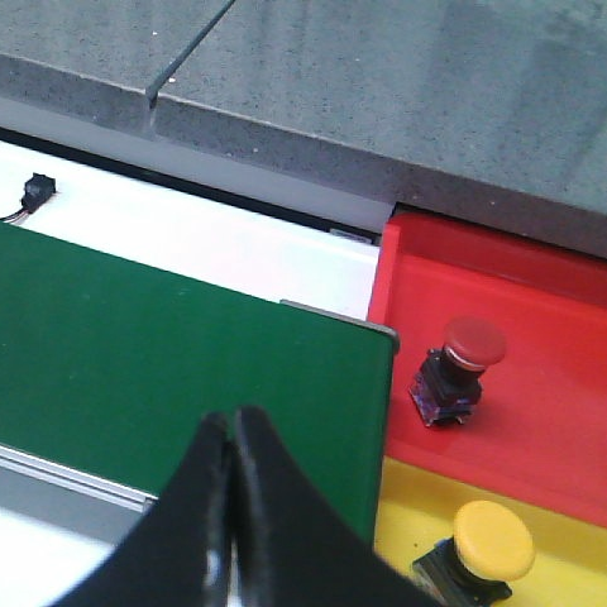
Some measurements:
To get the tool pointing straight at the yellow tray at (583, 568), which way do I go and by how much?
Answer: 206mm to the right and 213mm down
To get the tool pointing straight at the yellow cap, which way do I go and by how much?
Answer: 121mm to the right and 144mm down
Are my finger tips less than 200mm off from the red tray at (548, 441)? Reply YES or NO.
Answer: NO
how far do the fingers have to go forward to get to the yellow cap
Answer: About 140mm
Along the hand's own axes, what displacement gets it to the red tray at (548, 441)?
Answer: 215mm to the right, 179mm down and 271mm forward
